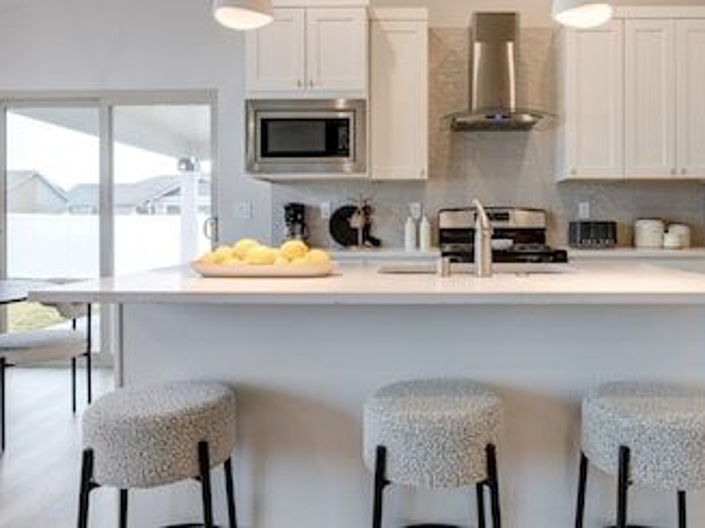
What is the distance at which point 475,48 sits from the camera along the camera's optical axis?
372cm

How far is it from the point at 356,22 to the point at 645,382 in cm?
284

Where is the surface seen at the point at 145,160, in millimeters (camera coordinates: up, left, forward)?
(769, 1486, 4517)

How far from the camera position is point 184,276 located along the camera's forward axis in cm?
209

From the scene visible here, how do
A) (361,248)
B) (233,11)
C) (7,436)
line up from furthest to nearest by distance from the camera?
(361,248)
(7,436)
(233,11)

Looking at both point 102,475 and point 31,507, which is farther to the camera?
point 31,507

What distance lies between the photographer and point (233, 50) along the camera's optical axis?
14.1 ft

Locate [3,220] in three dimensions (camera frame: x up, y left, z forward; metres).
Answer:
(0.33, 2.51, 4.64)

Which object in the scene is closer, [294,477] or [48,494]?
[294,477]

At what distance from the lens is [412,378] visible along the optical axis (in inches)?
73.0

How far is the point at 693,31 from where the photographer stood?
11.7 ft

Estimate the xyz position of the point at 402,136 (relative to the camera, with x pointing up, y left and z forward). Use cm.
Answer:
(84, -34, 385)

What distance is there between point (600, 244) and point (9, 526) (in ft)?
11.4

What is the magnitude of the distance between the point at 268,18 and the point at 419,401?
1.55 meters

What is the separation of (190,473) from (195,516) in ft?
1.57

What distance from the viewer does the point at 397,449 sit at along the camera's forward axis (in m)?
1.49

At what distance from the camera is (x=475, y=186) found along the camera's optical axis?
4133mm

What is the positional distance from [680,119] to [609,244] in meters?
0.92

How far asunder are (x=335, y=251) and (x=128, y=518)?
2.30 meters

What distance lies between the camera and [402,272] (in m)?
2.21

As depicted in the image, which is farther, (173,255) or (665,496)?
(173,255)

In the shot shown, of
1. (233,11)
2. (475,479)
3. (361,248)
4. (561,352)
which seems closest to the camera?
(475,479)

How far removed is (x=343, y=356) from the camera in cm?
188
